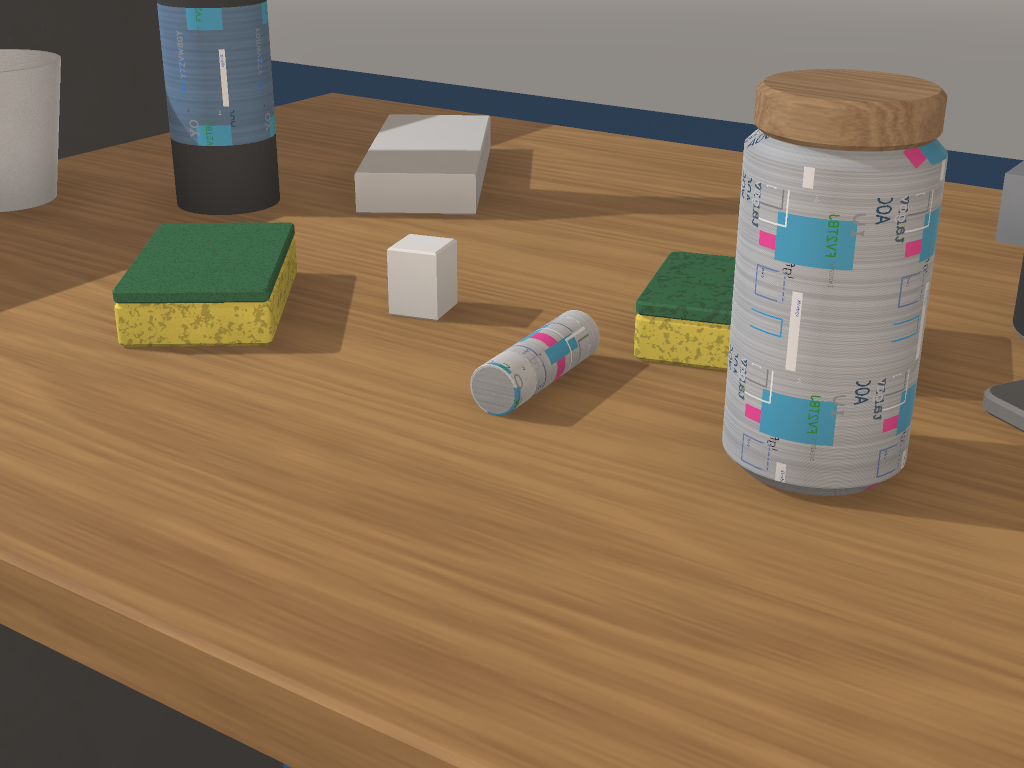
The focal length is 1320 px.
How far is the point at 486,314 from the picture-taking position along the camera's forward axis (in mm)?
609

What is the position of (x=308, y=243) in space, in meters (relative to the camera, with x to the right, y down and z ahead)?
(-0.109, -0.075, 0.708)

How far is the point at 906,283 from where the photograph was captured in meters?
0.417

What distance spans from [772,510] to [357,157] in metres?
0.522

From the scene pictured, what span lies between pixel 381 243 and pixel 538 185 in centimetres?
14.9

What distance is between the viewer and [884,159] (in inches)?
15.73

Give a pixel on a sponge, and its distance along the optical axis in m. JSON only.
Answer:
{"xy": [207, 285], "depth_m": 0.565}

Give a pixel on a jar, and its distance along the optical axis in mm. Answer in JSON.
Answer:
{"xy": [833, 277], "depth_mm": 412}

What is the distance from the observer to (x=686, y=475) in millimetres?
462

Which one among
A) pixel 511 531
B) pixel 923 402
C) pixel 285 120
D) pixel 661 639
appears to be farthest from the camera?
pixel 285 120

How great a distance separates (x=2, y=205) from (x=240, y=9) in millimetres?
181

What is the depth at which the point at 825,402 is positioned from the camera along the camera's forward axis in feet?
1.405

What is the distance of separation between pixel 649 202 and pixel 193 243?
0.943 ft

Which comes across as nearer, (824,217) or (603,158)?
(824,217)

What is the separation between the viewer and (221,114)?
28.92 inches

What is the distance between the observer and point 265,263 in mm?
593

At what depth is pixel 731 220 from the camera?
751 mm

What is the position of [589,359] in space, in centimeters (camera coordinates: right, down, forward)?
(3.3, -1.0, 55.9)

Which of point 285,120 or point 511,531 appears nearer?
point 511,531
